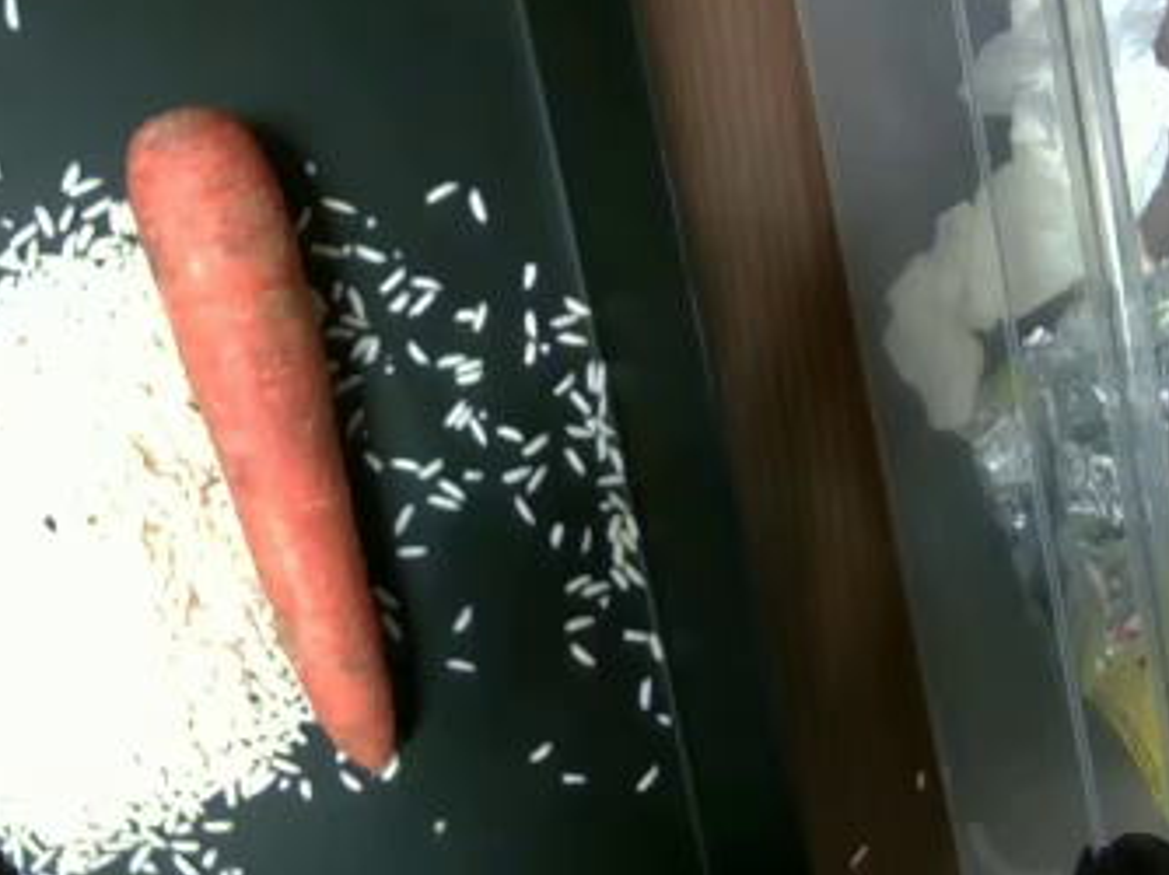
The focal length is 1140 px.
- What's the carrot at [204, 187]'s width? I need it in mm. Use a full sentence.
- Width-wise, the carrot at [204, 187] comes in at 23 millimeters.
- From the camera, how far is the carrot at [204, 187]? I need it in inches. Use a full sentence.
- The camera is separated from the carrot at [204, 187] by 8.5 inches.
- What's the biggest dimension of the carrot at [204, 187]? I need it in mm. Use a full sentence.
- The object referred to as the carrot at [204, 187] is roughly 135 millimeters long.
